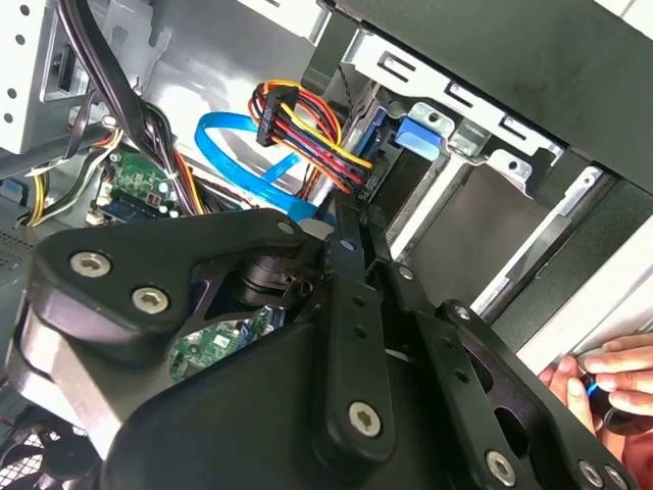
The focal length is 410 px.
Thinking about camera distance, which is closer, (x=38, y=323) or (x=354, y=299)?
(x=38, y=323)

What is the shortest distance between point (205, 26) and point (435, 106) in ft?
0.69

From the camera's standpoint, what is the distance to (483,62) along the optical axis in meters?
0.12

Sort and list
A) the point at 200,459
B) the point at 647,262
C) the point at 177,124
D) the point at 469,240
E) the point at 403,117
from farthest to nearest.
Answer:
the point at 647,262
the point at 177,124
the point at 469,240
the point at 403,117
the point at 200,459

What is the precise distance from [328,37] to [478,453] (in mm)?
121

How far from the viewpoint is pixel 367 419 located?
0.06 meters

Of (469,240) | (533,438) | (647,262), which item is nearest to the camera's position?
(533,438)

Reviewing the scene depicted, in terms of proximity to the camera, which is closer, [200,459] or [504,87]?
[200,459]

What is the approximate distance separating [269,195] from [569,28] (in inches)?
4.43

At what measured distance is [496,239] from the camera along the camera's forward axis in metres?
0.21

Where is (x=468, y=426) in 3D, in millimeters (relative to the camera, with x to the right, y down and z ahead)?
(25, 32, 70)

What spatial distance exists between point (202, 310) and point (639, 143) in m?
0.14

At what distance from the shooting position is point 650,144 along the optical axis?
13.1cm

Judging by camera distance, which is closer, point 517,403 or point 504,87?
point 517,403

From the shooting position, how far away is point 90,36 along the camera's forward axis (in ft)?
0.56

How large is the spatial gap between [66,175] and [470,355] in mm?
344

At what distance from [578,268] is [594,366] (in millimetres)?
274

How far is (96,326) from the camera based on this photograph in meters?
0.06

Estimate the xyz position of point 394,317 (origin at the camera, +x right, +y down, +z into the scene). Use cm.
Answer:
(1.9, 2.0, 11.0)

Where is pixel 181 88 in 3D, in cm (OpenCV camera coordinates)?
(-10.7, -11.6, 30.1)

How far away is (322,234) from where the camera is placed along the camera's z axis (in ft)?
0.41

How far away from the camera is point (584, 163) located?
0.14 metres

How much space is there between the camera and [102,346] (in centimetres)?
6.5
